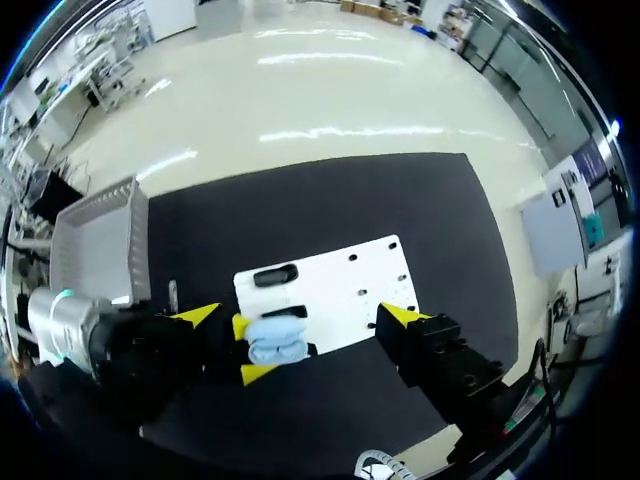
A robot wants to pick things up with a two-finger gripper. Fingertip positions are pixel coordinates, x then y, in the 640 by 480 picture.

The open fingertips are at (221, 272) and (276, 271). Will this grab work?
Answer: No

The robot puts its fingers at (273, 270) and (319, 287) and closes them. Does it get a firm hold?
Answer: No

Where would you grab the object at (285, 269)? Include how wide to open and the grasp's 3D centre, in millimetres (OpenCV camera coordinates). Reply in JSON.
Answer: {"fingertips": [[272, 263], [280, 292]], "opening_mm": 47, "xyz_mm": [-48, 69, 322]}

